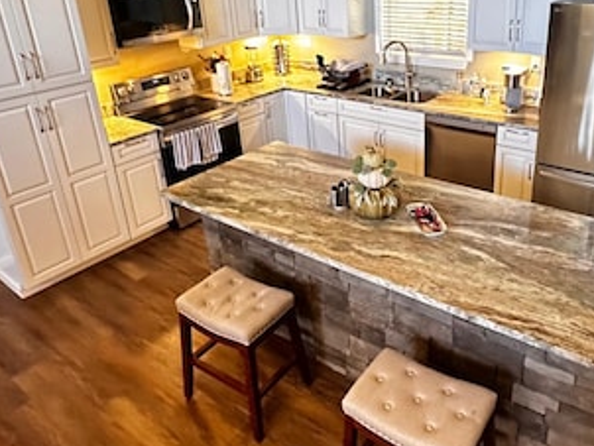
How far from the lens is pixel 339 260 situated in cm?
206

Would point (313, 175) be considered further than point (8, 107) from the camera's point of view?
No

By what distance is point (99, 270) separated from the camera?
4.09 metres

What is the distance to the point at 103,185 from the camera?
3.96 meters

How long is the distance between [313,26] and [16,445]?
12.6 ft

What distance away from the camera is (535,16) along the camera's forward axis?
3.25m

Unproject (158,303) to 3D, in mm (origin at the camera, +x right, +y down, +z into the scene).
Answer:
(-904, 502, 3637)

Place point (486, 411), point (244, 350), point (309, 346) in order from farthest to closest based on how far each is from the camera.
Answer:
point (309, 346), point (244, 350), point (486, 411)

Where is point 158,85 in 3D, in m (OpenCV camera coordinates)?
(-1.22, -1.28, 4.50)

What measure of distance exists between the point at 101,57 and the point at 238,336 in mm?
2634

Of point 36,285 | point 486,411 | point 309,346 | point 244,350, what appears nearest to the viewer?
point 486,411

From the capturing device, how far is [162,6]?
155 inches

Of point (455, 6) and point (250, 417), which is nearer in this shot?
point (250, 417)

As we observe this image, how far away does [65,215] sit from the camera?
3.84 meters

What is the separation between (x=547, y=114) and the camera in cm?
313

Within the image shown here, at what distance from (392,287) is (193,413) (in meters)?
1.44

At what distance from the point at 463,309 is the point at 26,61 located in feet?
10.3

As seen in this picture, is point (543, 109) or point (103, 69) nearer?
point (543, 109)

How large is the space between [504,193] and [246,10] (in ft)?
9.85

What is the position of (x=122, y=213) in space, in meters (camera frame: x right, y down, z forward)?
(-1.33, -0.13, 4.14)

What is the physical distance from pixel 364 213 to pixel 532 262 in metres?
0.77

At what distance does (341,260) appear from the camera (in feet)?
6.76

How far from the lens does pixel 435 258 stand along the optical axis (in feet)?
6.61
